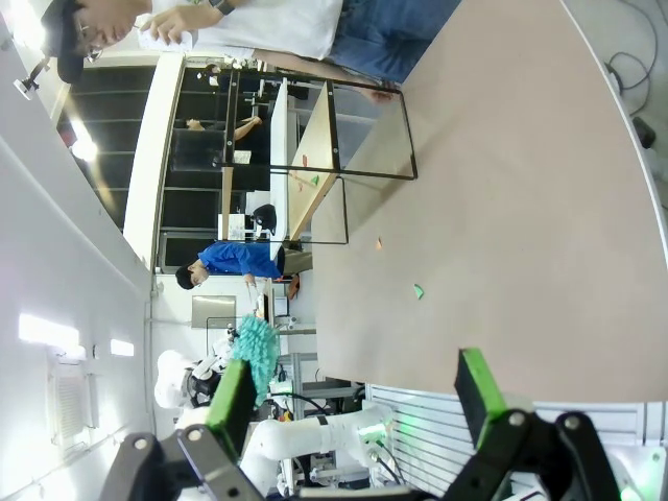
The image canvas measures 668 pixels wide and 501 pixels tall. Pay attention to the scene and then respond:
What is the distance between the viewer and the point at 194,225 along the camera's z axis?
516.1 centimetres

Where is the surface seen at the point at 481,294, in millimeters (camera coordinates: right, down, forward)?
(203, 51, 489)

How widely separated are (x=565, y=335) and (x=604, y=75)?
10.91 inches

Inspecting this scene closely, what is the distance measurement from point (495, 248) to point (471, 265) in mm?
58

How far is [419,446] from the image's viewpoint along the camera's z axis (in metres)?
0.89

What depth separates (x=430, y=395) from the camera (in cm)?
85.6

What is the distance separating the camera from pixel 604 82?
276 millimetres

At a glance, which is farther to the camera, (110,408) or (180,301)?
(180,301)

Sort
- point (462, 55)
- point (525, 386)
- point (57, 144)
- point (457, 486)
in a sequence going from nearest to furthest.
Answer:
point (457, 486)
point (525, 386)
point (462, 55)
point (57, 144)

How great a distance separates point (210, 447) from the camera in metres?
0.09

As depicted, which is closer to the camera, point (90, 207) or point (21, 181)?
point (21, 181)

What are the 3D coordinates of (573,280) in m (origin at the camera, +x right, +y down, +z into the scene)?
(0.250, 0.023, 0.337)

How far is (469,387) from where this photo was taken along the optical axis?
0.12 m

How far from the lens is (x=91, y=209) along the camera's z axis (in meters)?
3.06

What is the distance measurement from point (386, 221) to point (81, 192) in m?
3.16

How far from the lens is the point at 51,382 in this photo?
2.10m

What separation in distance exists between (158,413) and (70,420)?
8.932 ft

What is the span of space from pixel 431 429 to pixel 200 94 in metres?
5.53

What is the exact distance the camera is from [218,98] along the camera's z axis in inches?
199.54

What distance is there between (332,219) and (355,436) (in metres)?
0.67

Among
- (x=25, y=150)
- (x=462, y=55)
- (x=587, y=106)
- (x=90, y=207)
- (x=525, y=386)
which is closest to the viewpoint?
(x=587, y=106)

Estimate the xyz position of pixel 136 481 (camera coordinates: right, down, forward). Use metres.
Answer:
(-0.054, 0.061, 0.079)

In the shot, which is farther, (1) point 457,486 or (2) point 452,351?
(2) point 452,351
